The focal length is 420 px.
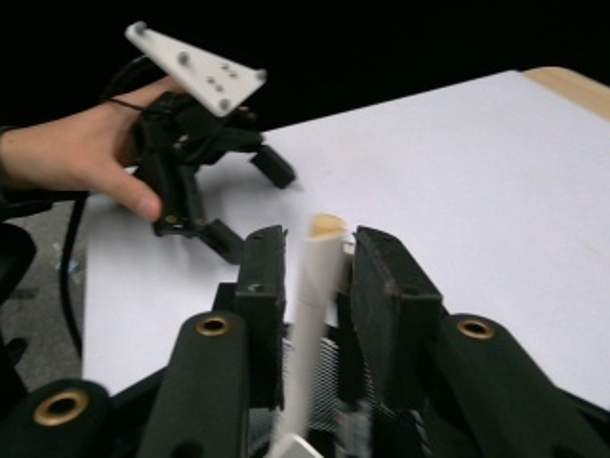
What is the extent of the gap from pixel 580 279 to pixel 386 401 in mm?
268

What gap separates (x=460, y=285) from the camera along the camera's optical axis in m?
0.288

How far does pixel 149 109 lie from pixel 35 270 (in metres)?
1.189

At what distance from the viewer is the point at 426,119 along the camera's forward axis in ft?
1.462

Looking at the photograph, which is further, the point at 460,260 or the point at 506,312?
the point at 460,260

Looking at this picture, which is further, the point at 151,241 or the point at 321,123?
the point at 321,123

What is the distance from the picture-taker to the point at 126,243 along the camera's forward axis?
0.335 metres

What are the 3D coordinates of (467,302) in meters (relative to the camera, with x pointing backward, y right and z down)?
(-0.278, 0.106, 0.048)

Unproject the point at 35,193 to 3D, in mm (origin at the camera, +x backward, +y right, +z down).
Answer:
(-301, -205, -27)

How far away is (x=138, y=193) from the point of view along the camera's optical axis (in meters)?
0.267

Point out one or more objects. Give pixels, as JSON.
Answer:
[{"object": "stick", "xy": [307, 315]}]

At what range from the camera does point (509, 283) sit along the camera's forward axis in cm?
28.8

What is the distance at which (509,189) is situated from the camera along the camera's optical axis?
357mm

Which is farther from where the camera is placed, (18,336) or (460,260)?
(18,336)

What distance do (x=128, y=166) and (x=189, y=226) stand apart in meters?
0.075

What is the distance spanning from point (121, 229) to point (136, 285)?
70mm

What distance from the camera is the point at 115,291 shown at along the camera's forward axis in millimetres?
299

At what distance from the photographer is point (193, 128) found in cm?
28.1
